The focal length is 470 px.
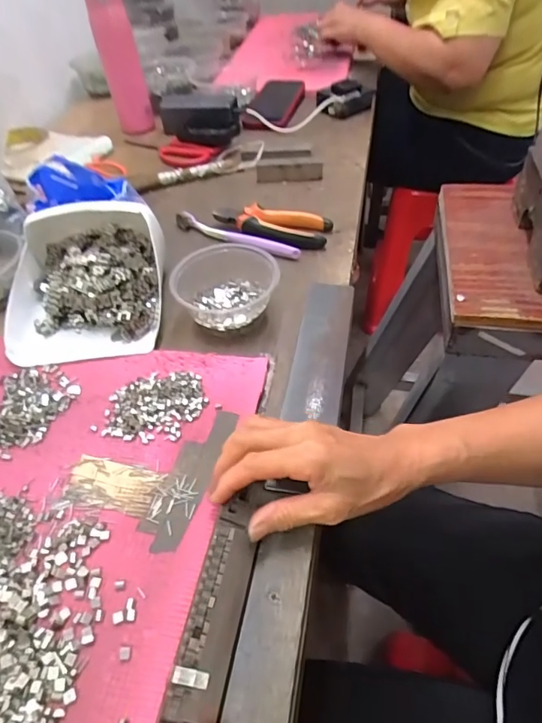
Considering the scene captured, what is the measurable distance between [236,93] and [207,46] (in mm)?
309

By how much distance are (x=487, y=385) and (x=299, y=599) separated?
41.0 cm

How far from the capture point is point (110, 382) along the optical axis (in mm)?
433

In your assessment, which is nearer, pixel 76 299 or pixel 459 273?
pixel 76 299

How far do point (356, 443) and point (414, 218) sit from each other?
122.4 cm

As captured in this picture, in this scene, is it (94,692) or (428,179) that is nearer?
(94,692)

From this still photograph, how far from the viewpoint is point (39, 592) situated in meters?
0.310

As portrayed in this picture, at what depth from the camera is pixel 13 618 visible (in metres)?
0.298

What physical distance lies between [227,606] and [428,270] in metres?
0.656

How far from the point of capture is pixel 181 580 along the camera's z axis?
12.37 inches

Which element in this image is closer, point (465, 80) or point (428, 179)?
point (465, 80)

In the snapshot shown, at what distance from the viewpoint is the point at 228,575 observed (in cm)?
30.8

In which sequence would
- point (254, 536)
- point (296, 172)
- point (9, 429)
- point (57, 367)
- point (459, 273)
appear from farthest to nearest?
point (296, 172) > point (459, 273) > point (57, 367) > point (9, 429) > point (254, 536)

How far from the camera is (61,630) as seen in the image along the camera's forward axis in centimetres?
29.6

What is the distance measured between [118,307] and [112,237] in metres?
0.093

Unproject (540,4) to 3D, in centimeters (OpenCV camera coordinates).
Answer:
(49.7, -65.6, 86.1)

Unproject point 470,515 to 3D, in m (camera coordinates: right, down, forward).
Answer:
(0.206, 0.159, 0.483)

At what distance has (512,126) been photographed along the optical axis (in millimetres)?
1000

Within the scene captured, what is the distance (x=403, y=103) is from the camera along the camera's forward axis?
1.138 m

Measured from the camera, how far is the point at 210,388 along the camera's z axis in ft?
1.377

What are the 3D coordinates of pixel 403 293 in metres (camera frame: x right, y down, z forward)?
(0.239, -0.122, 0.844)

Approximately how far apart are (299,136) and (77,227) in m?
0.414

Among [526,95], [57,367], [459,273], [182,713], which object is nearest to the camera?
[182,713]
